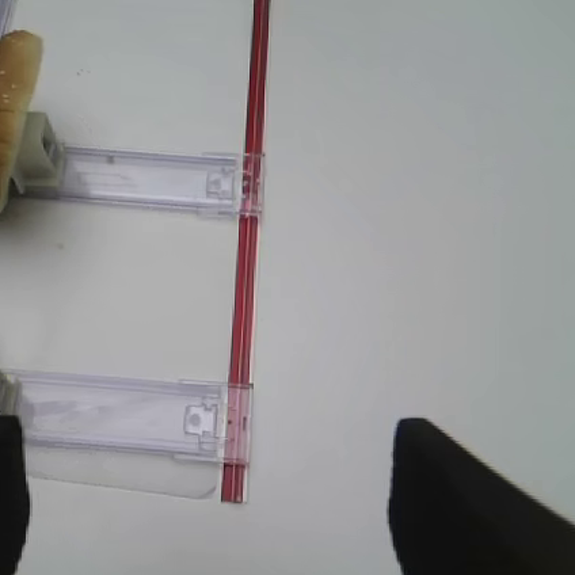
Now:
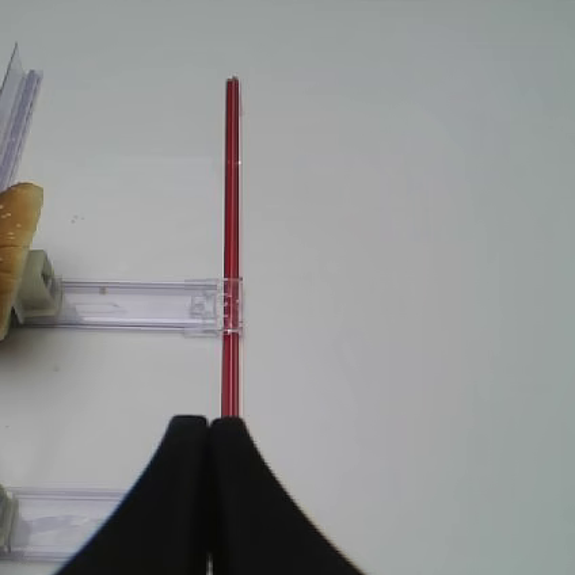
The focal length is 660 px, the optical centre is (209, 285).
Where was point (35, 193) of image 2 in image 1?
[33, 45]
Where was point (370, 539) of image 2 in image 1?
[379, 440]
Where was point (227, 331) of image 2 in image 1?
[244, 214]
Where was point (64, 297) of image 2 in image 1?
[68, 165]
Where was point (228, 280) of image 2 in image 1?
[249, 155]
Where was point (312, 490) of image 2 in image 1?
[324, 388]
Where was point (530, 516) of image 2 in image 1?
[548, 426]
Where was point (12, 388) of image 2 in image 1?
[13, 264]
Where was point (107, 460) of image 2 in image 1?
[113, 346]
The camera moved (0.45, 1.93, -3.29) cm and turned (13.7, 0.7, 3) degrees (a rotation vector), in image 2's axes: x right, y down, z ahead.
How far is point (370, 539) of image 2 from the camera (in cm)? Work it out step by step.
Match in image 1: (379, 440)
Lens distortion: small
Corrected for the turn = (379, 440) rotated by (-13.7, -0.7, -3) degrees = (398, 609)
Shift in y = 609 - 539 = 70 px
Pixels from centre = 609 - 285 = 324 px
Depth = (focal length * move down - pixels from centre * move ahead) / shift = (660 * 1.93 - 324 * (-3.29)) / 70 = (1273.8 - (-1065.96)) / 70 = 2339.76 / 70 = 33.4 cm
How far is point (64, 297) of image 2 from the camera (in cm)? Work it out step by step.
Match in image 1: (68, 165)
Lens distortion: small
Corrected for the turn = (68, 165) rotated by (-13.7, -0.7, -3) degrees = (60, 332)
Shift in y = 332 - 297 = 35 px
Pixels from centre = 332 - 285 = 47 px
Depth = (focal length * move down - pixels from centre * move ahead) / shift = (660 * 1.93 - 47 * (-3.29)) / 35 = (1273.8 - (-154.63)) / 35 = 1428.43 / 35 = 40.8 cm
